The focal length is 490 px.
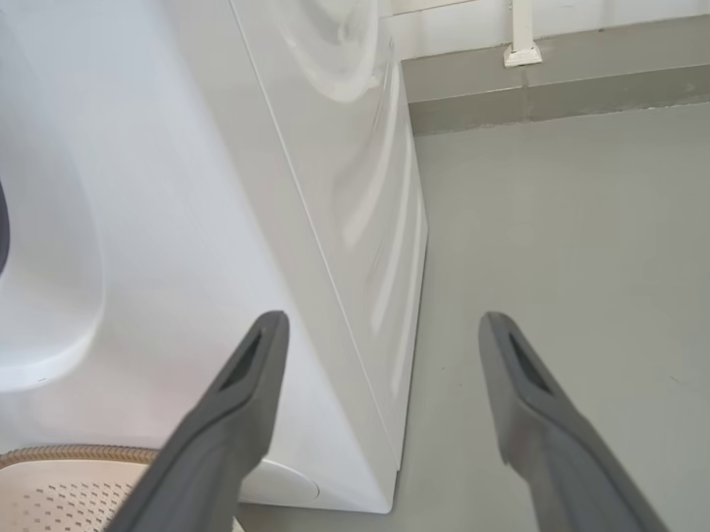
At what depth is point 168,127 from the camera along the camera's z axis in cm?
19.4

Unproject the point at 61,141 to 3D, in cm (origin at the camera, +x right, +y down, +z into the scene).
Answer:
(-13.9, -5.9, 22.8)

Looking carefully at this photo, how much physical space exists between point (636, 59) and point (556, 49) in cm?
17.2

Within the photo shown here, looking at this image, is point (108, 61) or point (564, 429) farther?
point (108, 61)

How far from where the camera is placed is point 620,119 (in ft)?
2.869

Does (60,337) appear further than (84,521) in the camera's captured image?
No

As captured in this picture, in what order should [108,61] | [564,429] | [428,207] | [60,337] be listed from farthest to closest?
[428,207], [60,337], [108,61], [564,429]

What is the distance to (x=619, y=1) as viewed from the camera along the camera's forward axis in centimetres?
99.5

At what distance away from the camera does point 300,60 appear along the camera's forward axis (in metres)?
0.282

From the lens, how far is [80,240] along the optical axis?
270 millimetres

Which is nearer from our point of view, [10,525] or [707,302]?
[10,525]

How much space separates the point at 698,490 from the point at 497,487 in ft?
0.557

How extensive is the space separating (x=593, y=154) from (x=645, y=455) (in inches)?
21.33

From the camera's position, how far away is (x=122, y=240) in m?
0.245

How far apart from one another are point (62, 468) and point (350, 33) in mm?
453

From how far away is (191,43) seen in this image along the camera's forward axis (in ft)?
0.598

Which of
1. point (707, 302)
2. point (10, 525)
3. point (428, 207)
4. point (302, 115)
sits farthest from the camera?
point (428, 207)

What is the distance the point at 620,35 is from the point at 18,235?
1138 mm

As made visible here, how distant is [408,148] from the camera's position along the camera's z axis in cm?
62.3

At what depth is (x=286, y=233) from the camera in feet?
0.842

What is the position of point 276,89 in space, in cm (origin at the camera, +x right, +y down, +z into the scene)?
(-4.1, -9.2, 24.9)

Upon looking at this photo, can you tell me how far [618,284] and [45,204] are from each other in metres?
0.603

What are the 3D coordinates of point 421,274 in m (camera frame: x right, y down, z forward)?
(0.096, 0.012, 0.685)
